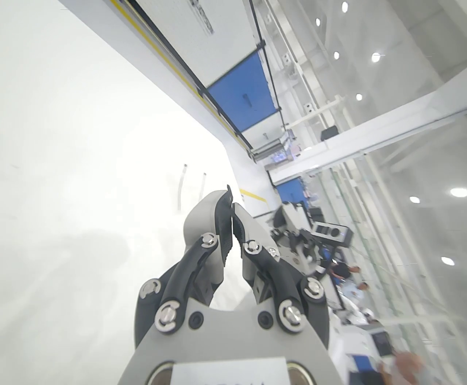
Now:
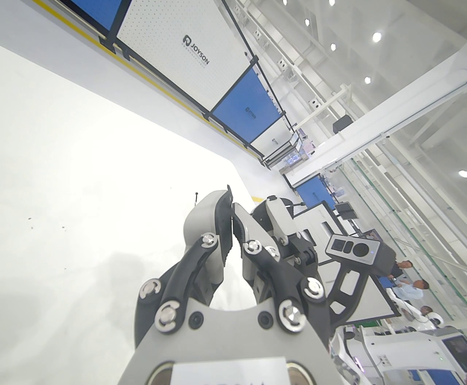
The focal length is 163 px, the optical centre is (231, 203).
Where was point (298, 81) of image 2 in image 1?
[298, 81]
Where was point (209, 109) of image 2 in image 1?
[205, 85]
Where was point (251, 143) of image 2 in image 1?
[242, 133]
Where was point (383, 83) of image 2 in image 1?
[371, 103]
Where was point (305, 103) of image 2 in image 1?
[300, 105]
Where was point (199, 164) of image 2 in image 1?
[191, 138]
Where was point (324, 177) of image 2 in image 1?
[303, 181]
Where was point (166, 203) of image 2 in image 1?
[151, 170]
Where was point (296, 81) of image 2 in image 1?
[296, 80]
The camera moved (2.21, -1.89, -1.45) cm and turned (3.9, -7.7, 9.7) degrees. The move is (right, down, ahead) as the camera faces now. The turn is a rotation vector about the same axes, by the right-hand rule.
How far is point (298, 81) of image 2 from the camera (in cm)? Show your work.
In image 1: (298, 81)
Lens distortion: small
With the camera's turn undone = (298, 81) rotated by (-3.9, 7.7, -9.7) degrees = (299, 80)
Disparity in x = 299 - 298 = 1 px, too small to triangulate
Estimated depth ~ 479.2 cm
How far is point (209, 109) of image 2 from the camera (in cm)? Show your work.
In image 1: (205, 85)
Lens distortion: small
With the camera's turn undone = (205, 85) rotated by (-3.9, 7.7, -9.7) degrees = (210, 107)
Disparity in y = 107 - 109 = -2 px, too small to triangulate
Estimated depth ~ 229.7 cm
